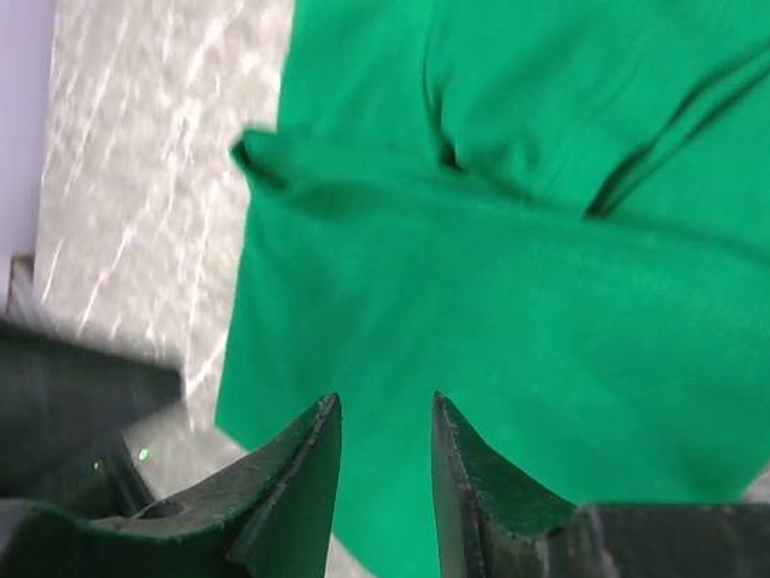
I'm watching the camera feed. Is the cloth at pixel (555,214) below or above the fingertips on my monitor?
above

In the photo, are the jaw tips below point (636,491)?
no

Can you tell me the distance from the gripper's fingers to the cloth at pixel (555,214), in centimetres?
9

